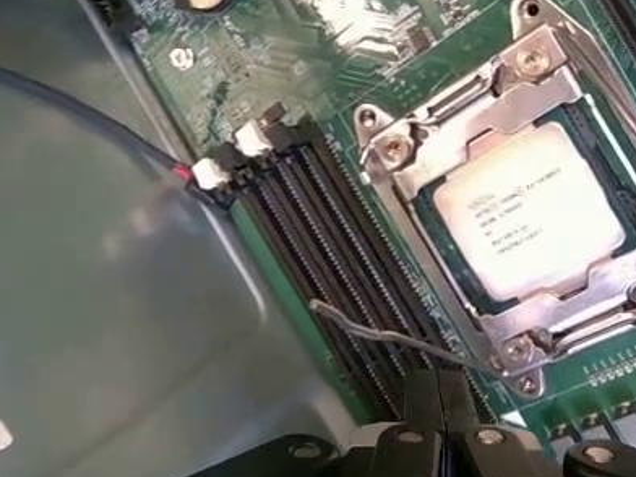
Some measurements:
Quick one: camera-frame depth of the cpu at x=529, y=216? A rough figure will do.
Its depth is about 171 mm.
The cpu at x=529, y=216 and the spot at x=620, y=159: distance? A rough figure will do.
My estimate is 28 mm.
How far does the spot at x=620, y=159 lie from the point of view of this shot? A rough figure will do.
The depth is 160 mm.
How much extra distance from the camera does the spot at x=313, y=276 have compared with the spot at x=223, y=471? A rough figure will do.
Looks like 114 mm.
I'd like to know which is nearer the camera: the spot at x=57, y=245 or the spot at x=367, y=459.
The spot at x=367, y=459 is closest.
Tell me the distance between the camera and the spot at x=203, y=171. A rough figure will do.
I'd estimate 204 mm.
